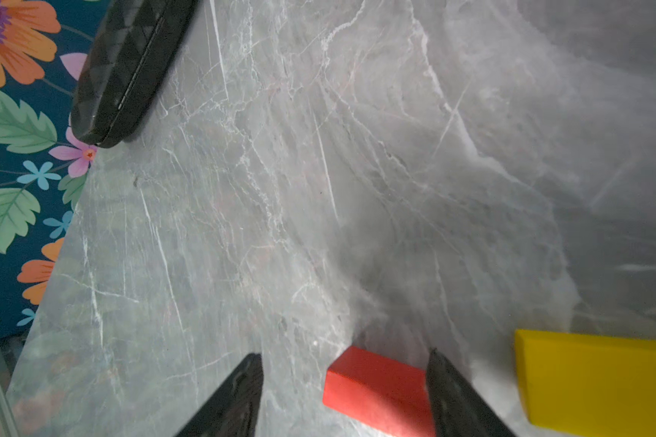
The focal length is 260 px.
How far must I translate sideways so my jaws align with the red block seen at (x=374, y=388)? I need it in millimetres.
I'd say 16 mm to the right.
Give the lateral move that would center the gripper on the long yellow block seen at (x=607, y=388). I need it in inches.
3.8 in to the right to line up with the long yellow block seen at (x=607, y=388).
